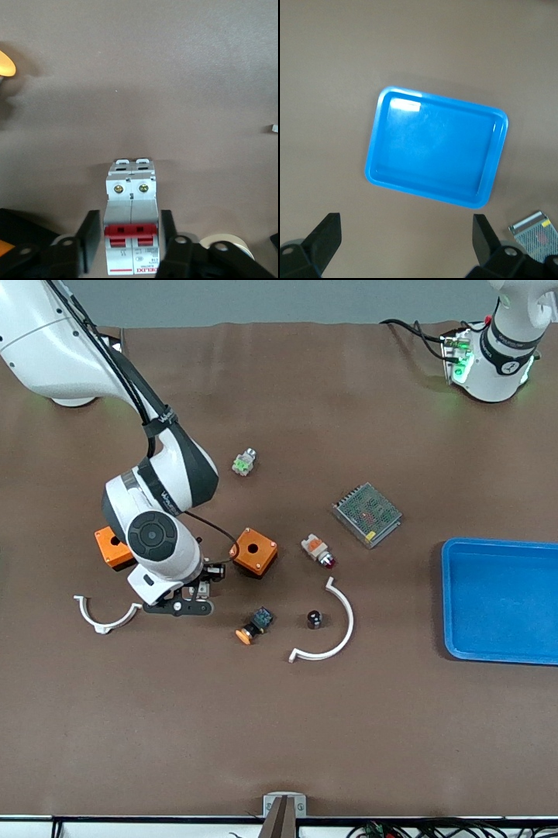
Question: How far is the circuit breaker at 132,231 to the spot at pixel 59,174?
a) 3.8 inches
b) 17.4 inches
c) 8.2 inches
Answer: a

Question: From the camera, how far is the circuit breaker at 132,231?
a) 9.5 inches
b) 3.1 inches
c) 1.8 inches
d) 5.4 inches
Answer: d

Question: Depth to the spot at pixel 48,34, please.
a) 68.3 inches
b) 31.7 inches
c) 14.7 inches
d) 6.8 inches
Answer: d

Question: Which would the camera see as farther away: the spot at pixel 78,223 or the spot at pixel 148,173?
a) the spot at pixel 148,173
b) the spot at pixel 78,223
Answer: b

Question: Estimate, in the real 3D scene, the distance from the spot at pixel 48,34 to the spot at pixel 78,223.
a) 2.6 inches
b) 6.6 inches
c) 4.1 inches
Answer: b

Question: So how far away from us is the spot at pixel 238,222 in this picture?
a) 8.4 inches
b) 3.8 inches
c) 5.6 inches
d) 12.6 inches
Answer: a

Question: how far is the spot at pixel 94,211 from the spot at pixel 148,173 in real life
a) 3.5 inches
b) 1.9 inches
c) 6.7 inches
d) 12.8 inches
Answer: b

